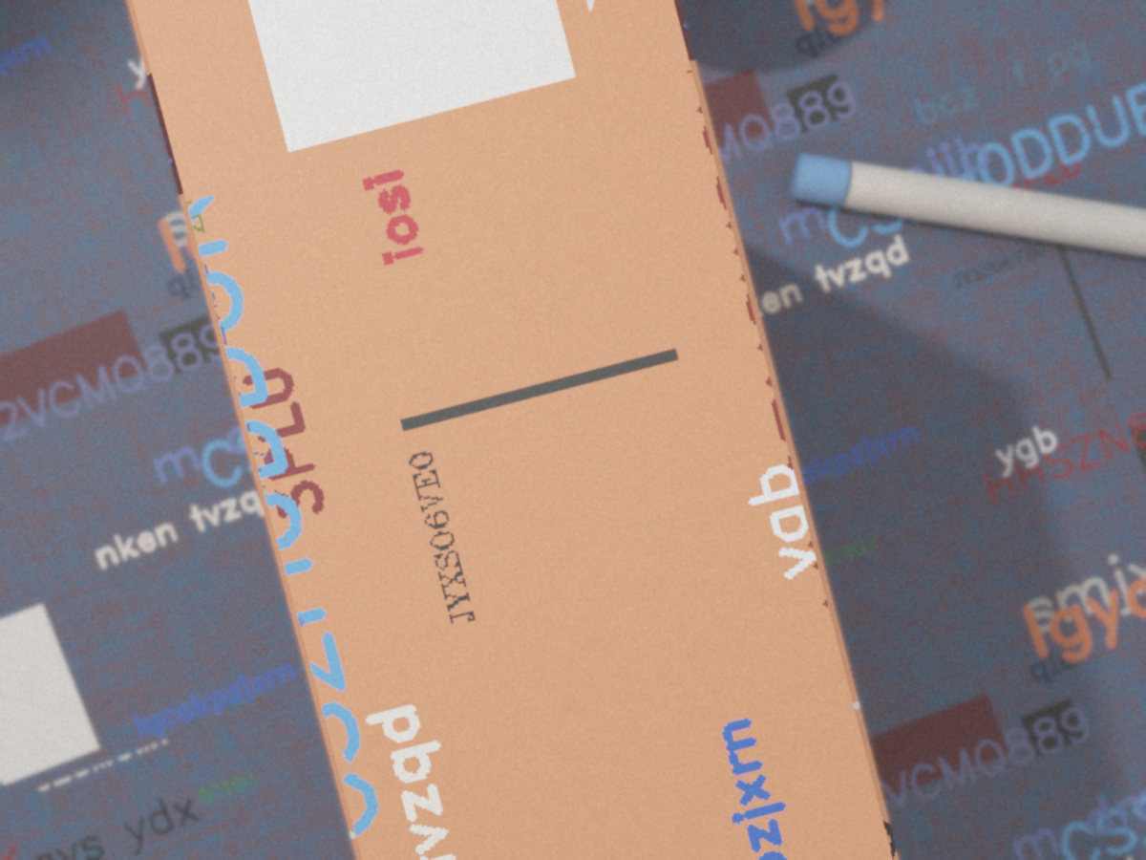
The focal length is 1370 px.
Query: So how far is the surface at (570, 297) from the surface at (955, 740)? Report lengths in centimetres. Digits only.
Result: 26.5
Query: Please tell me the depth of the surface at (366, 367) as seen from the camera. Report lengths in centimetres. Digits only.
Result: 15.0
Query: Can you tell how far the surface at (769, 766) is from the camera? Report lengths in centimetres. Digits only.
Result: 15.1
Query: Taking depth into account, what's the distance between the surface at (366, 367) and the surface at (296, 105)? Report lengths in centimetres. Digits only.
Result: 2.9
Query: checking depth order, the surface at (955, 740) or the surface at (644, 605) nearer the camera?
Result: surface at (644, 605)
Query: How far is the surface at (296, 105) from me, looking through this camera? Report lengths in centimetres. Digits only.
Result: 14.9
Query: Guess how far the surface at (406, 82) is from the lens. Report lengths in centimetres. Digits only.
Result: 14.9
